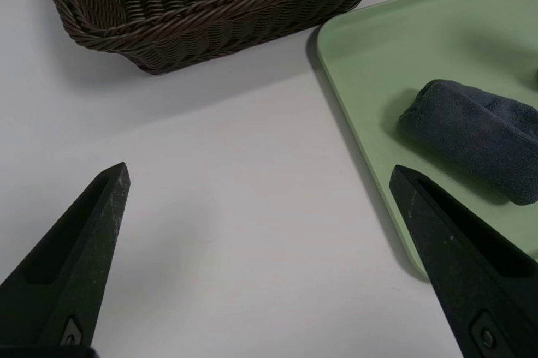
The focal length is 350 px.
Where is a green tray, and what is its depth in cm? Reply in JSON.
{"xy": [476, 36], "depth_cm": 34.3}
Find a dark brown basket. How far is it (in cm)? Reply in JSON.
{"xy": [172, 27], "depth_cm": 24.9}
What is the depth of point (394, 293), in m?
0.282
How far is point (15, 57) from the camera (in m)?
0.378
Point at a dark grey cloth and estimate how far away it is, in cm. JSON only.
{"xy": [478, 128], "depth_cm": 26.5}
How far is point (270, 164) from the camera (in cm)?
32.2
